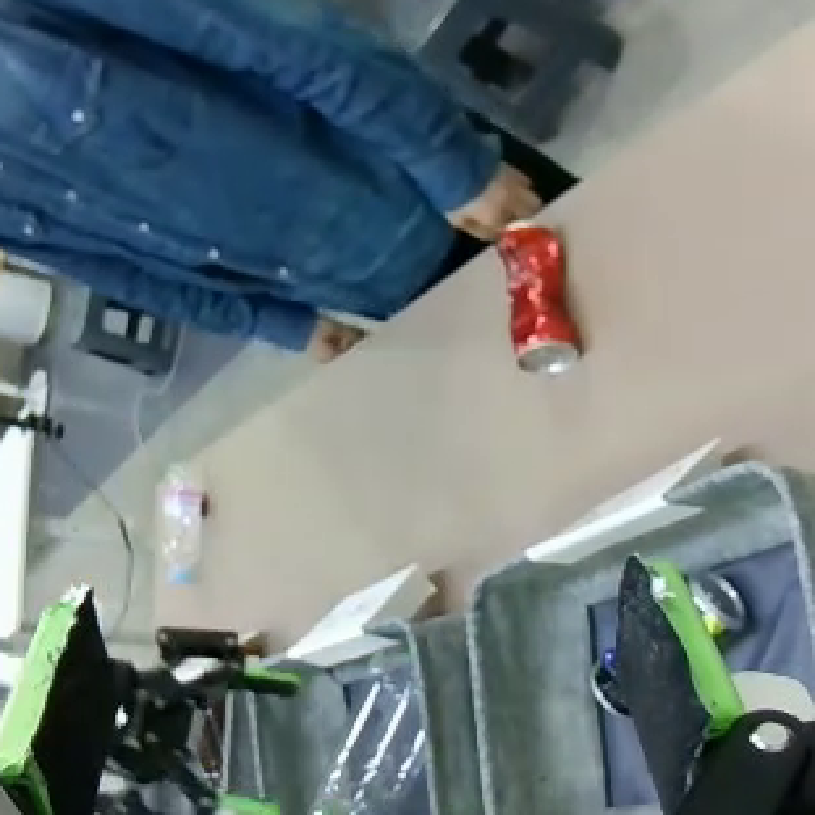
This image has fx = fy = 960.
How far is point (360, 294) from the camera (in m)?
1.068
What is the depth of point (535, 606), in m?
0.713
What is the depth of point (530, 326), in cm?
78.0
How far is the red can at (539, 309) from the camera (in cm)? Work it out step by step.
Actual span ≈ 13.3 cm
Opposite edges: (524, 224), (552, 374)
Span in the image = √((552 − 524)² + (374 − 224)²) = 153 px
Distance from the camera = focal length × actual span / span in the image = 960 × 13.3 / 153 = 83.5 cm
